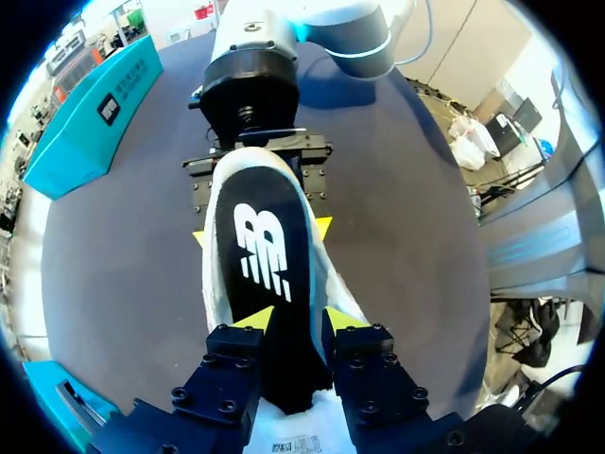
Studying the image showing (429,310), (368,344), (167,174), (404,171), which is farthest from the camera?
(404,171)

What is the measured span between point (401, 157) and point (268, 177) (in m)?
0.244

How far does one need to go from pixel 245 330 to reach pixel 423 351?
0.238 m

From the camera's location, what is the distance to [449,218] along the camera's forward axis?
242 millimetres

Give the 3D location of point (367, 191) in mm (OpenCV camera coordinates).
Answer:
(83, -50, 239)

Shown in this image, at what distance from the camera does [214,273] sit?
112 mm

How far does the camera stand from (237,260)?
4.39 inches

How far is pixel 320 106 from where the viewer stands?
10.92 inches

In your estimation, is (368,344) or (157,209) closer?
(368,344)

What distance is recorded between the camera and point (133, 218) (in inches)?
8.00

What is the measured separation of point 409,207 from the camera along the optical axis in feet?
0.784

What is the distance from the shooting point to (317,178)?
0.544 feet

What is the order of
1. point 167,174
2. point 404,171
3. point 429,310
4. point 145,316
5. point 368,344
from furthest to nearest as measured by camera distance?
point 404,171, point 167,174, point 429,310, point 145,316, point 368,344

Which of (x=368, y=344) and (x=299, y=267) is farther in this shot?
(x=299, y=267)

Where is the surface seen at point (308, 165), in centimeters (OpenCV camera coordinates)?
(0.7, -5.6, 16.6)

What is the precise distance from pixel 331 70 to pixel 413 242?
37.5cm

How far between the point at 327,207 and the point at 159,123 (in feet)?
1.103

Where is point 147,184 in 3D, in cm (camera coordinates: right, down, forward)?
(-21.8, -6.6, 21.8)

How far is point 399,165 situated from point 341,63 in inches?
6.87

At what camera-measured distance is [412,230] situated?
230 mm

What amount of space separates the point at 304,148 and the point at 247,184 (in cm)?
7.0

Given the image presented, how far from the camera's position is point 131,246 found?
19.3 cm

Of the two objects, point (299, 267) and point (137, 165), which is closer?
point (299, 267)
